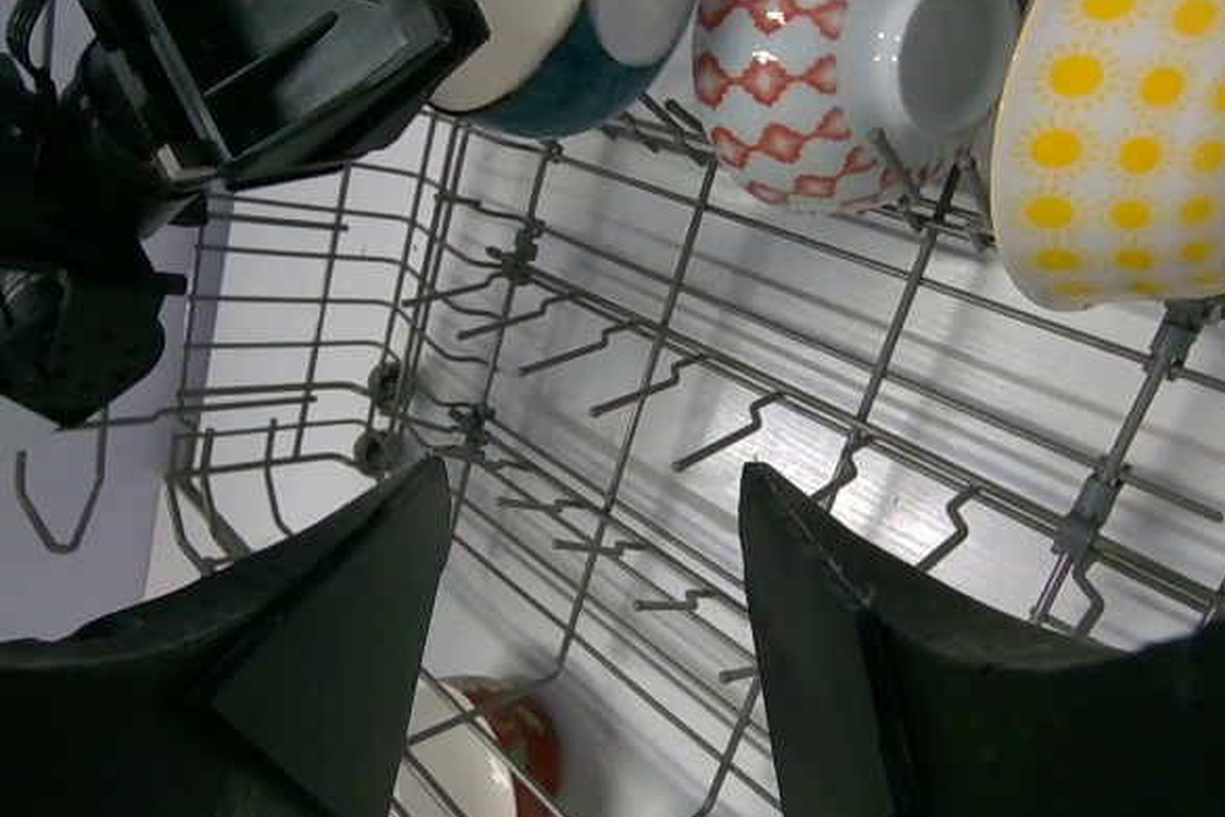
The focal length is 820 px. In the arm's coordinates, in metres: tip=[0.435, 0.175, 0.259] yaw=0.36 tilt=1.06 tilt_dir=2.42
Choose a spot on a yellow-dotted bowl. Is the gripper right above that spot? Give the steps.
Yellow-dotted bowl: pixel (1129, 149)
Going straight down, the gripper lands at: (995, 420)
Offset right in the image ≈ 0.069 m
Offset up in the image ≈ 0.069 m
Image right, in the arm's axes = (cos(yaw), sin(yaw)) = (cos(0.36), sin(0.36)) = (0.936, 0.352)
Image up, in the arm's axes = (-sin(yaw), cos(yaw)) = (-0.352, 0.936)
Move = offset right × image right + offset up × image up = 0.069 × (0.936, 0.352) + 0.069 × (-0.352, 0.936) = (0.040, 0.089) m
Goal = tip + move = (0.435, 0.175) + (0.040, 0.089) = (0.475, 0.264) m
Distance to move = √(0.040² + 0.089²) = 0.098 m
Lined up (within 0.02 m)? 0.098 ≥ 0.02, so no
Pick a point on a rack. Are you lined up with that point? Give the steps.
Rack: pixel (575, 320)
Going straight down, the gripper lands at: (995, 420)
Offset right in the image ≈ -0.219 m
Offset up in the image ≈ 0.049 m
Image right, in the arm's axes = (cos(yaw), sin(yaw)) = (cos(0.36), sin(0.36)) = (0.936, 0.352)
Image up, in the arm's axes = (-sin(yaw), cos(yaw)) = (-0.352, 0.936)
Move = offset right × image right + offset up × image up = -0.219 × (0.936, 0.352) + 0.049 × (-0.352, 0.936) = (-0.222, -0.031) m
Goal = tip + move = (0.435, 0.175) + (-0.222, -0.031) = (0.213, 0.144) m
Distance to move = √((-0.222)² + (-0.031)²) = 0.224 m
Lined up (within 0.02 m)? 0.224 ≥ 0.02, so no
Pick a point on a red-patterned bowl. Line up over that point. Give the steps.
Red-patterned bowl: pixel (456, 755)
Going straight down, the gripper lands at: (995, 420)
Offset right in the image ≈ -0.275 m
Offset up in the image ≈ -0.199 m
Image right, in the arm's axes = (cos(yaw), sin(yaw)) = (cos(0.36), sin(0.36)) = (0.936, 0.352)
Image up, in the arm's axes = (-sin(yaw), cos(yaw)) = (-0.352, 0.936)
Move = offset right × image right + offset up × image up = -0.275 × (0.936, 0.352) + (-0.199) × (-0.352, 0.936) = (-0.187, -0.283) m
Goal = tip + move = (0.435, 0.175) + (-0.187, -0.283) = (0.248, -0.108) m
Distance to move = √((-0.187)² + (-0.283)²) = 0.339 m
Lined up before the move (within 0.02 m)? 0.339 ≥ 0.02, so no
